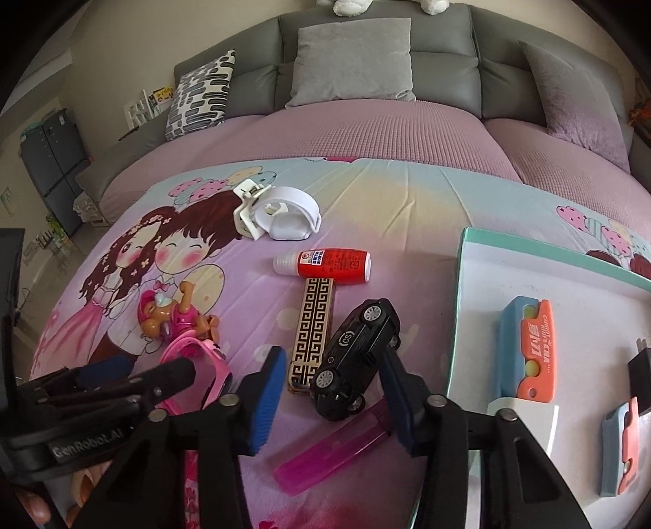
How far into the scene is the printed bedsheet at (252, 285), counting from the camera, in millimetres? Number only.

200

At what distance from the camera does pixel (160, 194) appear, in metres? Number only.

0.373

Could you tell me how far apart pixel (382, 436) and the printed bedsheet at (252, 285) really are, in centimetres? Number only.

14.9

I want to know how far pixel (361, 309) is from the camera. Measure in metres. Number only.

0.141

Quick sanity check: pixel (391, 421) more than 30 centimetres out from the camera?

no

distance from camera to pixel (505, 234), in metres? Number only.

0.148

